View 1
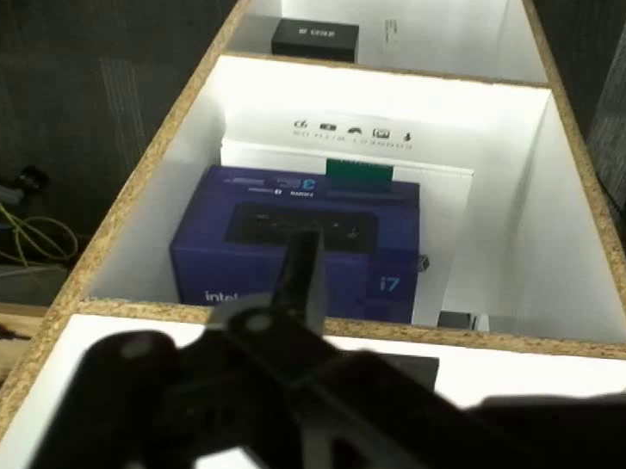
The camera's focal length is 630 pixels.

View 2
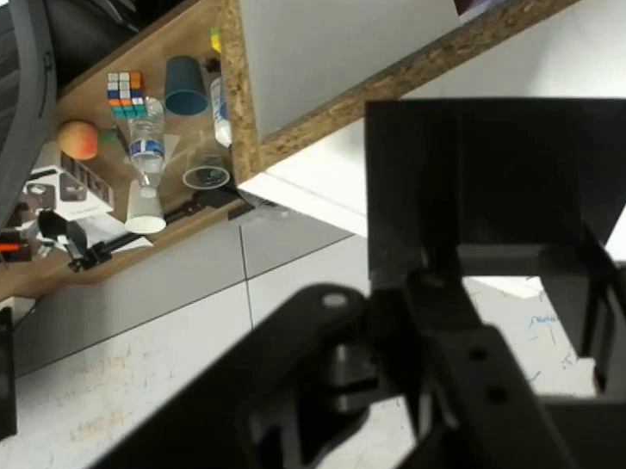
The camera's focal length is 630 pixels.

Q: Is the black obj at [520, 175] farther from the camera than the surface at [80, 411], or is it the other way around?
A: The surface at [80, 411].
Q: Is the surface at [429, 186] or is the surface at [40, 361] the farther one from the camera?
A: The surface at [40, 361].
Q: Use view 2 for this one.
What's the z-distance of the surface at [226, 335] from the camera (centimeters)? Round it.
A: About 180 centimeters.
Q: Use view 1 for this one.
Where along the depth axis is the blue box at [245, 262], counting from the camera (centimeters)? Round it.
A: About 50 centimeters.
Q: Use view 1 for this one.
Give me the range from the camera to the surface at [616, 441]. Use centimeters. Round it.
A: About 8 centimeters.
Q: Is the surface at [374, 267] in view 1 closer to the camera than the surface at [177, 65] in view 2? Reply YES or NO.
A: YES.
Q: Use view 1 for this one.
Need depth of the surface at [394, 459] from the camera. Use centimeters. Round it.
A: About 8 centimeters.
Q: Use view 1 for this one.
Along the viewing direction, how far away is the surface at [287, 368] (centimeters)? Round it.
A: About 10 centimeters.
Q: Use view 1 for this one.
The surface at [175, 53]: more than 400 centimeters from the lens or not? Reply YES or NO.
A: NO.
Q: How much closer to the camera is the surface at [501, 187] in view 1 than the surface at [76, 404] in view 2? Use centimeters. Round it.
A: 144 centimeters.
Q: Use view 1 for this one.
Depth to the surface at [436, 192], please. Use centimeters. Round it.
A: About 60 centimeters.
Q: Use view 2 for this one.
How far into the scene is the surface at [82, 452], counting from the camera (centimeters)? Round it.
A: About 199 centimeters.
